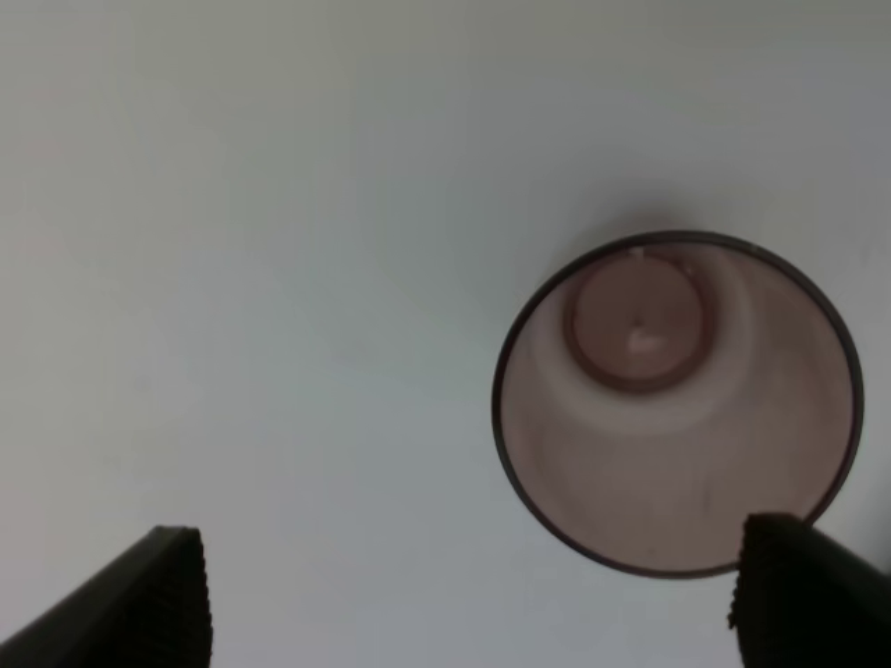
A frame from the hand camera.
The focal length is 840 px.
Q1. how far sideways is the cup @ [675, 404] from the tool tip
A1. Right: 67 mm

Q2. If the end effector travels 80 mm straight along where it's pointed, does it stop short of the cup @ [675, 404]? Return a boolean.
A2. True

